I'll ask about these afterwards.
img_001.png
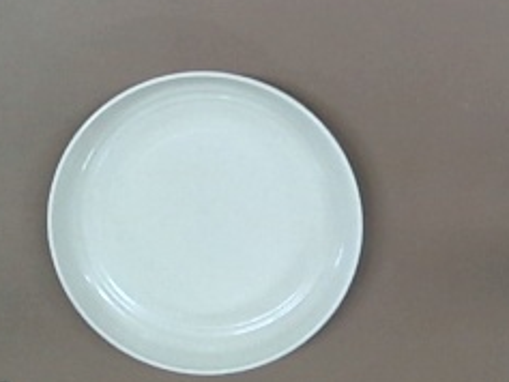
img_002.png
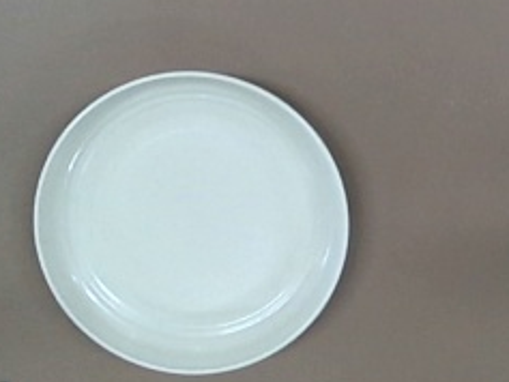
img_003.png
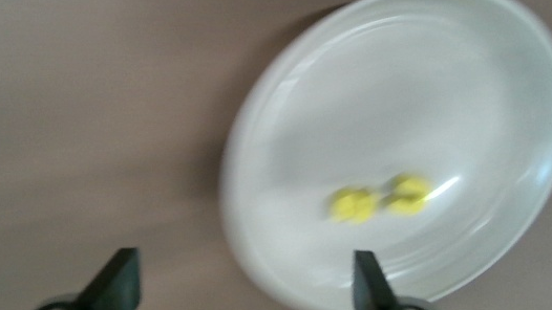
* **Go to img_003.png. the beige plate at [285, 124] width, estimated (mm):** 218
